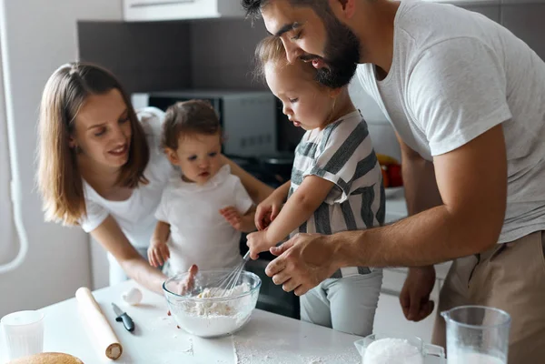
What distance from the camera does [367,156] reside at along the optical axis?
144 centimetres

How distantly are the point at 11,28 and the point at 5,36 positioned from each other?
0.13ft

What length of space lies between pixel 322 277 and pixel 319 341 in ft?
0.48

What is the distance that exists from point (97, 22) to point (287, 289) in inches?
74.9

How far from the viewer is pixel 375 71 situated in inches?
51.1

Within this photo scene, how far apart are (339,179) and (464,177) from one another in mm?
351

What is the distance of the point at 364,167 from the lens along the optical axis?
144 cm

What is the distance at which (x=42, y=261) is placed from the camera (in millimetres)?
2633

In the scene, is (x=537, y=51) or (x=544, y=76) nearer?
(x=544, y=76)

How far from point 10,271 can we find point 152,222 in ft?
2.93

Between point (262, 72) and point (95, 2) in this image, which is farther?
point (95, 2)

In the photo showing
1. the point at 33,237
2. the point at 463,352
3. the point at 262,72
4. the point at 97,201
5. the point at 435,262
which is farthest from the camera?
the point at 33,237

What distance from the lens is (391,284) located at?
2105 mm

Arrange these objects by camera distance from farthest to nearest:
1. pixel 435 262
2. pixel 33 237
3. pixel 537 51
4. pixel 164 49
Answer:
1. pixel 164 49
2. pixel 33 237
3. pixel 537 51
4. pixel 435 262

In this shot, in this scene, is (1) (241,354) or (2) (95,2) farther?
(2) (95,2)

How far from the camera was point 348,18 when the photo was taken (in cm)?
119

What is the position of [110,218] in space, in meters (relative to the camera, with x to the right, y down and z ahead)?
(-0.46, 0.10, 1.80)

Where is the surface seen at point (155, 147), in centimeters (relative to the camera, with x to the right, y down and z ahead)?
(-34, -10, 187)

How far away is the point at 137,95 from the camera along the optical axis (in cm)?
276

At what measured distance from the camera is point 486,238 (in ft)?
3.69

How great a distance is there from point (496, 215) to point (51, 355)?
81cm

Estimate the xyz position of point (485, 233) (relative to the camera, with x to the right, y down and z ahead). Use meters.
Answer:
(0.37, 0.09, 1.12)

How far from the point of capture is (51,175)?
1.76 m
